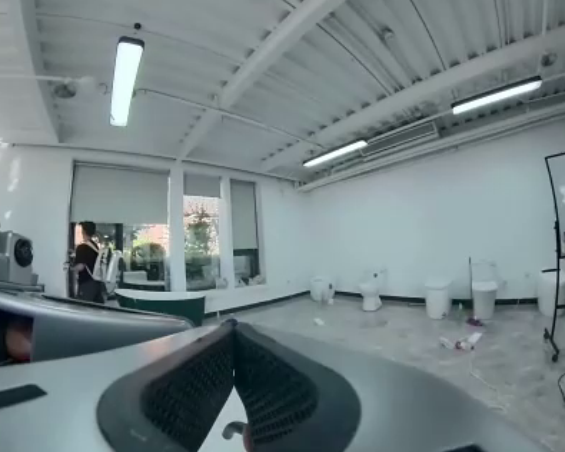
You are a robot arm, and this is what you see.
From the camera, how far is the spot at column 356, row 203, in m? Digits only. 4.20
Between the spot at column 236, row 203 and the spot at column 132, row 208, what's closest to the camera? spot at column 132, row 208
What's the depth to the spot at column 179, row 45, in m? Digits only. 1.28
